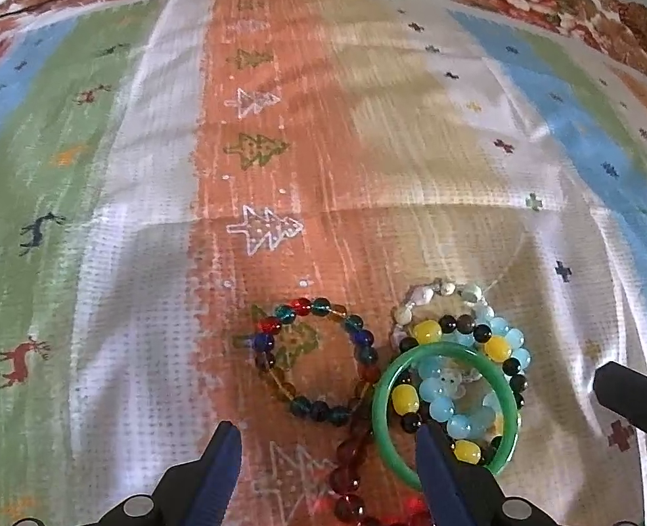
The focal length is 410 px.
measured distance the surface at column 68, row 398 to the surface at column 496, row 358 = 21.5 cm.
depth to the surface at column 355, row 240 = 23.2 cm.
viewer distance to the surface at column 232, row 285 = 20.6 cm.
